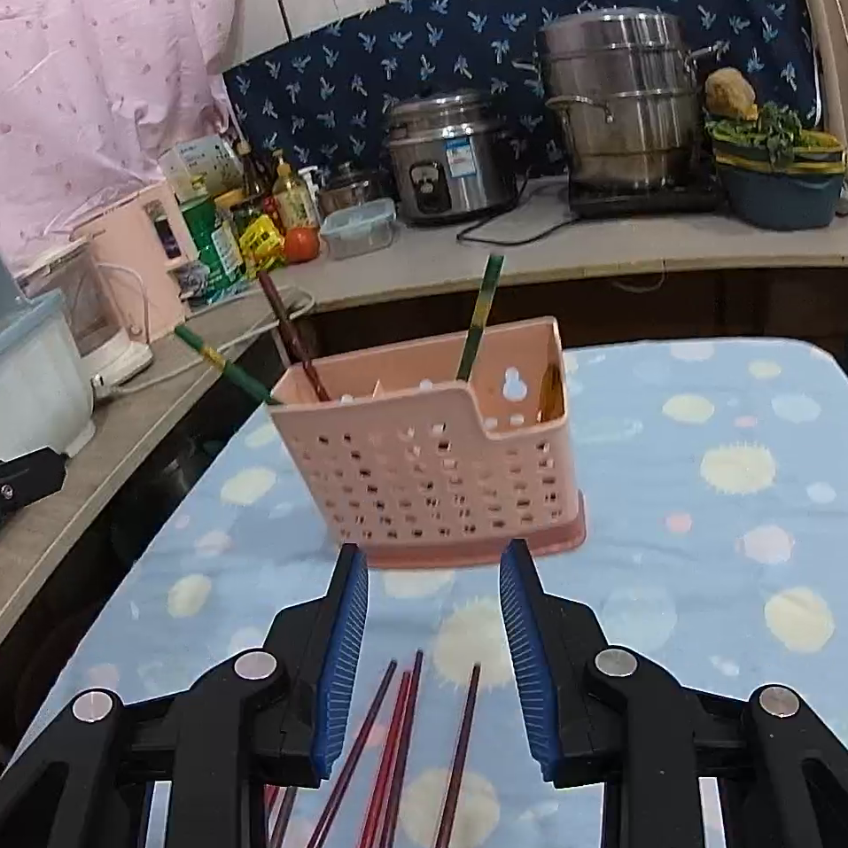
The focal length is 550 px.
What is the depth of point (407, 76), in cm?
110.5
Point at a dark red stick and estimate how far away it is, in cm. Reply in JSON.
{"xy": [333, 796], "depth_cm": 25.2}
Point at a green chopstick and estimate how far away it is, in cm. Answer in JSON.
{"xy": [190, 339], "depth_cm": 30.2}
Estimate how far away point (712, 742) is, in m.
0.06
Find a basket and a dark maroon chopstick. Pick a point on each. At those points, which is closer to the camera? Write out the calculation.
Basket: pixel (431, 467), depth ≈ 33.3 cm
Dark maroon chopstick: pixel (408, 719), depth ≈ 28.7 cm
Depths: 28.7 < 33.3
Answer: dark maroon chopstick
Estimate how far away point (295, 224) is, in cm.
117.2
